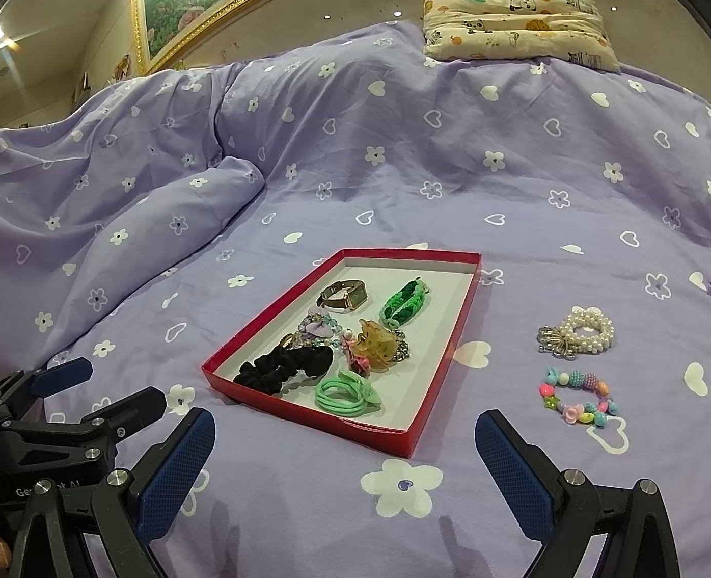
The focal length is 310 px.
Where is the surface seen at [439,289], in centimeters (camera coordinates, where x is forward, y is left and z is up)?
(37.7, -10.3, 0.1)

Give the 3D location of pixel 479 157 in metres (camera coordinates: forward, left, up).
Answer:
(0.529, -0.235, 0.253)

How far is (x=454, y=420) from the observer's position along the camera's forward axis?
0.200m

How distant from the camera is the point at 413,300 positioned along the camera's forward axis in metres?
0.342

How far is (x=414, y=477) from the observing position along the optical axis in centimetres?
14.9

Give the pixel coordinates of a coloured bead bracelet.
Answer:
(578, 397)

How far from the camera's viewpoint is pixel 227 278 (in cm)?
50.8

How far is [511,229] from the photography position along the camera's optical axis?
444mm

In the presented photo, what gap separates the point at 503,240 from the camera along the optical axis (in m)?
0.430

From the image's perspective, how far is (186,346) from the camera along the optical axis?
34.6cm

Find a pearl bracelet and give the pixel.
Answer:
[578, 333]

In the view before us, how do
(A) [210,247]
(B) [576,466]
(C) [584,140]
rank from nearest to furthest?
1. (B) [576,466]
2. (C) [584,140]
3. (A) [210,247]

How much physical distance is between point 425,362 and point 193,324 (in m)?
0.313

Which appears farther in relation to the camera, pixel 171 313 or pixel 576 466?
pixel 171 313

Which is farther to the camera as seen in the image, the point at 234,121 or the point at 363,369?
the point at 234,121

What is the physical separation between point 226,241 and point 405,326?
513mm

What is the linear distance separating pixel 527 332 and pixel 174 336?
42.7 centimetres

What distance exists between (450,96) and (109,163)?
2.711 ft

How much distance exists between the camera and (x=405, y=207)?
564mm
